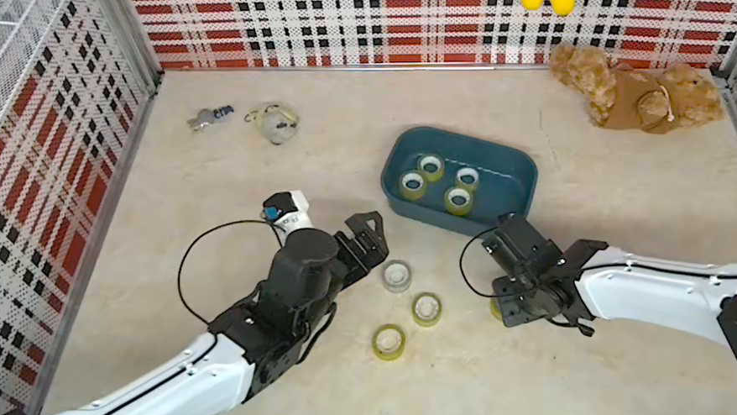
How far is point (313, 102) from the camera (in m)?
1.209
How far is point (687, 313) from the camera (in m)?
0.537
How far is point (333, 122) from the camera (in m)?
1.167
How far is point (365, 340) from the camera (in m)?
0.895
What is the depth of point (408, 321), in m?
0.912
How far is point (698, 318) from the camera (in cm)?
52.7
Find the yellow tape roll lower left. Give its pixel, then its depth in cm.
(388, 344), 89.0 cm
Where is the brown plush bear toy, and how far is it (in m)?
(675, 100), 1.079 m
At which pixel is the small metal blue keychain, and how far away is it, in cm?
(206, 118), 113.2 cm
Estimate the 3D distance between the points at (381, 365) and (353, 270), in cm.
21.5
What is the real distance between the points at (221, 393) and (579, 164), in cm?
73.5
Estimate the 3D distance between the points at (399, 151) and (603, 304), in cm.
49.9
